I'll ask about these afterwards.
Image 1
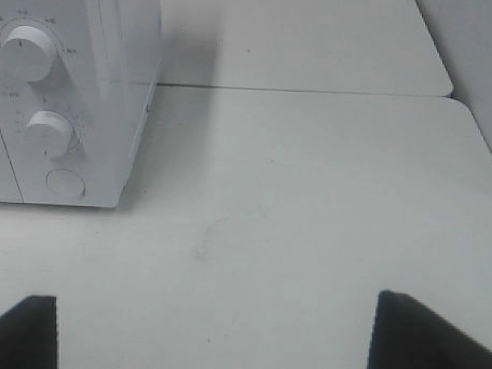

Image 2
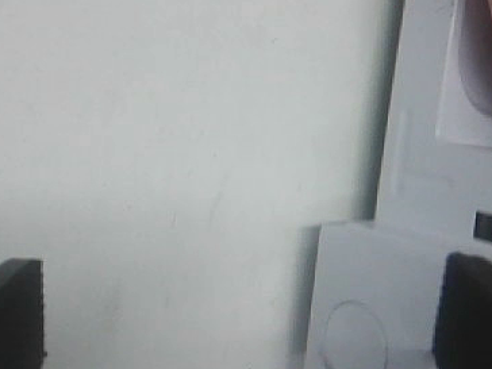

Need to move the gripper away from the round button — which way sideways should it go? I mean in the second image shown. left
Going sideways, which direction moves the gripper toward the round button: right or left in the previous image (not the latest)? left
